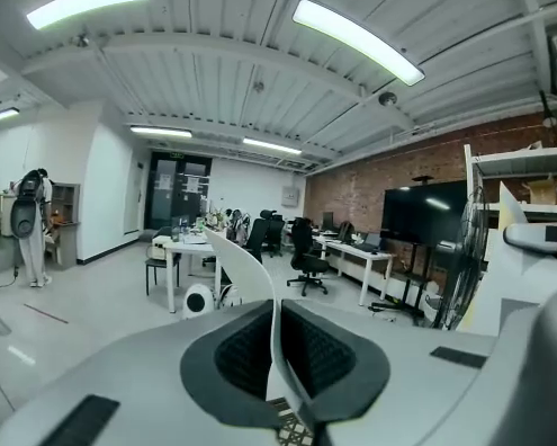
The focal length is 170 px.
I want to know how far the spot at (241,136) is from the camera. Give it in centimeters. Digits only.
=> 345.9
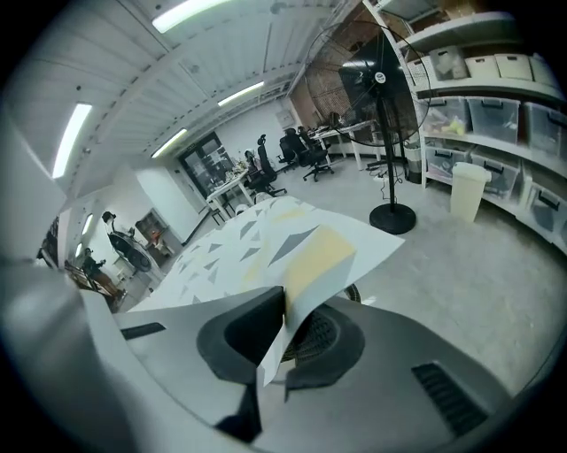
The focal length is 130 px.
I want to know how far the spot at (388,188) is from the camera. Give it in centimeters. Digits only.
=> 142.0
